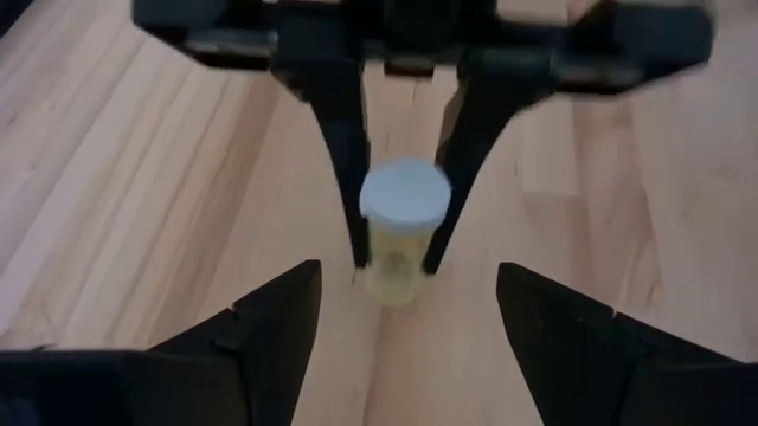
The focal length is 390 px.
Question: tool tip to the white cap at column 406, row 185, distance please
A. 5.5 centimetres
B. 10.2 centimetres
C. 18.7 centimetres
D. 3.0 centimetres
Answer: D. 3.0 centimetres

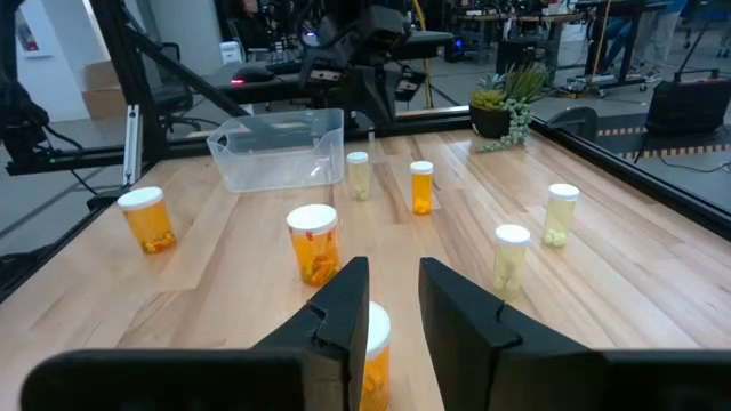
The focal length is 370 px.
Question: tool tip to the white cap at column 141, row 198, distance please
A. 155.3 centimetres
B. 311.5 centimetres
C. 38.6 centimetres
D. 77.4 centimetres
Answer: C. 38.6 centimetres

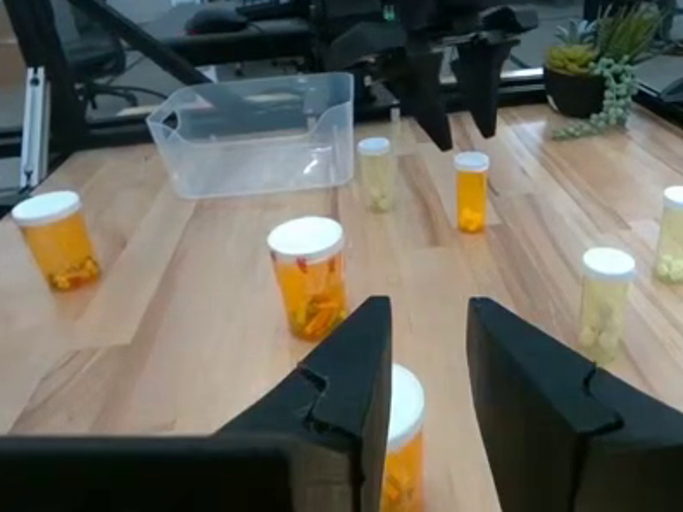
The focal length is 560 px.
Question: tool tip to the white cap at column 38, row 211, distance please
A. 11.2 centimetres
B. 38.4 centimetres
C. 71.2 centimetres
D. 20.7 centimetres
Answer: B. 38.4 centimetres

